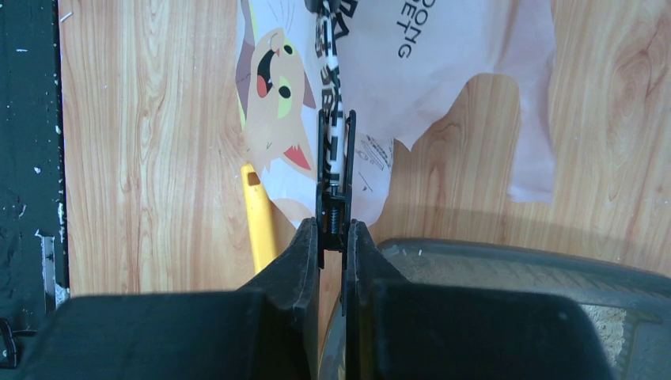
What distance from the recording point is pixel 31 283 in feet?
1.098

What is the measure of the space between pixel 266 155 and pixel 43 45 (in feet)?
0.815

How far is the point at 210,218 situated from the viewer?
0.337m

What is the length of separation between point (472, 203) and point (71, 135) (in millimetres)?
397

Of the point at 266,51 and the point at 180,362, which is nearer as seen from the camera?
the point at 180,362

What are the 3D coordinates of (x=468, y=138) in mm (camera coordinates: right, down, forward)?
(137, -50, 339)

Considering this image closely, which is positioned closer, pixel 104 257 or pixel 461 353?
pixel 461 353

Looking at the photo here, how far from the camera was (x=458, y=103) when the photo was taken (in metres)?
0.332

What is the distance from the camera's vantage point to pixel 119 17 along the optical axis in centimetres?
29.9

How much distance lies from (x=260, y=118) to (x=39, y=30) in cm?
23.7

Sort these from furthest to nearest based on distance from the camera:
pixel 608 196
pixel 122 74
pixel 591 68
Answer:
1. pixel 608 196
2. pixel 591 68
3. pixel 122 74

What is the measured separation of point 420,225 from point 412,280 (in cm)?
10.0

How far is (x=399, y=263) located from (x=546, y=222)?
19.4 cm

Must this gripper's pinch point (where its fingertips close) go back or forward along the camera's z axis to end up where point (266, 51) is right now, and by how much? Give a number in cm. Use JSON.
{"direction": "forward", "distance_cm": 6.7}

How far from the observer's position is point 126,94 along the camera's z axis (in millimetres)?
311

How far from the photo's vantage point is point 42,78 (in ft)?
0.992

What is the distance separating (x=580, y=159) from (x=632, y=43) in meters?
0.119

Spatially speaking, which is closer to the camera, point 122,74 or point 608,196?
point 122,74

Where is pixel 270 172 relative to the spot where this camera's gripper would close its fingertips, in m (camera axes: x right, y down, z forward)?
(-0.034, -0.028, 0.070)

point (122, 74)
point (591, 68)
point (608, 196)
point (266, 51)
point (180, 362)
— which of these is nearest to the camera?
point (180, 362)

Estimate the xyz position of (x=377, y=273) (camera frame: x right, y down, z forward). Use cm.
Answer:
(1.2, 2.2, 8.9)

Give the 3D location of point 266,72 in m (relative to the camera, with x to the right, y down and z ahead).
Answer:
(-0.043, -0.075, 0.220)

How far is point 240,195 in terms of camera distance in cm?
33.5

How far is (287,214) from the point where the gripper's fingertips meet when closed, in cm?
6.4

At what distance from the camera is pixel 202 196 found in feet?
1.092

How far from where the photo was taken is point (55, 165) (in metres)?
0.317

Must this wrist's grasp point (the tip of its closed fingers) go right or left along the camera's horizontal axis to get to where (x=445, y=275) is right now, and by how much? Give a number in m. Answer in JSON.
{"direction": "right", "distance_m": 0.096}
